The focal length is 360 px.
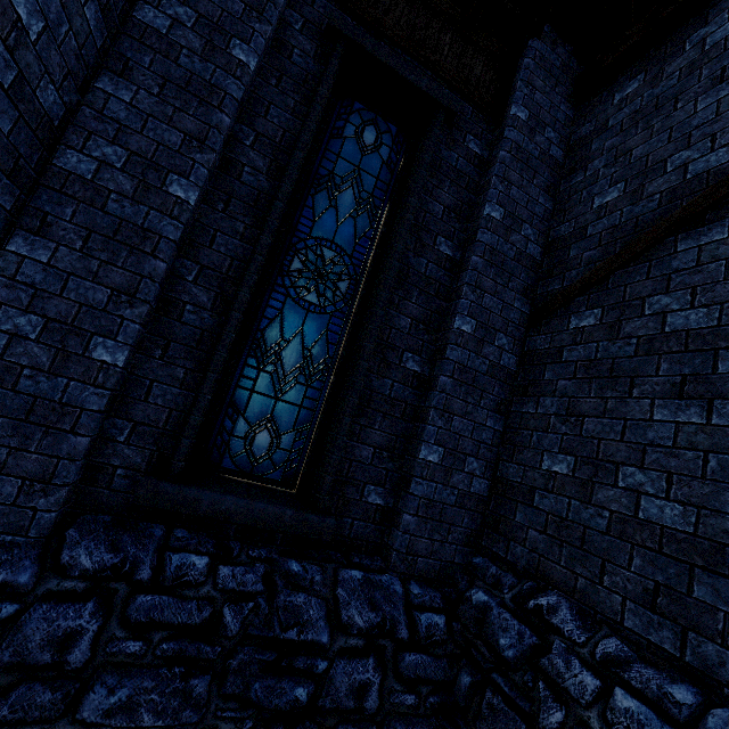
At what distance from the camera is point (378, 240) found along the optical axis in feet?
14.3

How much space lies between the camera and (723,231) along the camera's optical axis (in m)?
2.97

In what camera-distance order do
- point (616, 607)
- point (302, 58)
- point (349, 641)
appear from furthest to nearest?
point (302, 58) > point (349, 641) > point (616, 607)

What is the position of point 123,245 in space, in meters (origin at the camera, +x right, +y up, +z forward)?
(-1.93, 0.95, 2.91)

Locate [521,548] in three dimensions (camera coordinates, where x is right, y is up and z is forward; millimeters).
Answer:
(1558, -1829, 3625)

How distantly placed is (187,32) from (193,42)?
0.30ft

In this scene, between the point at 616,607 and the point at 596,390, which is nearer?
the point at 616,607

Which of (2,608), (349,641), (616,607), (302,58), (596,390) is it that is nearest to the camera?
(2,608)

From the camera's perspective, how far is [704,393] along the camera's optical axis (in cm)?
271

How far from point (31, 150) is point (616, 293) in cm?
516

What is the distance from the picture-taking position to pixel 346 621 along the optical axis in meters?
3.12

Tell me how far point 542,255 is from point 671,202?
148 centimetres

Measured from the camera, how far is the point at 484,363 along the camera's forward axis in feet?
13.7

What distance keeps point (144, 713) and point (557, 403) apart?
4.20 m

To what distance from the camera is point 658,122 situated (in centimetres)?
390

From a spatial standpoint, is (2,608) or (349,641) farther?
(349,641)

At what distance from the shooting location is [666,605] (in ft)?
8.15

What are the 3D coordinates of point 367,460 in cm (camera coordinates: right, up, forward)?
(3, -102, 387)

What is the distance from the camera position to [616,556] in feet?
9.36

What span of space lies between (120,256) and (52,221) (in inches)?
19.2

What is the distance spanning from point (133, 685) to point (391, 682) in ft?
6.30

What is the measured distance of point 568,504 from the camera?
132 inches

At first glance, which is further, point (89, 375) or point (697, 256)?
point (697, 256)
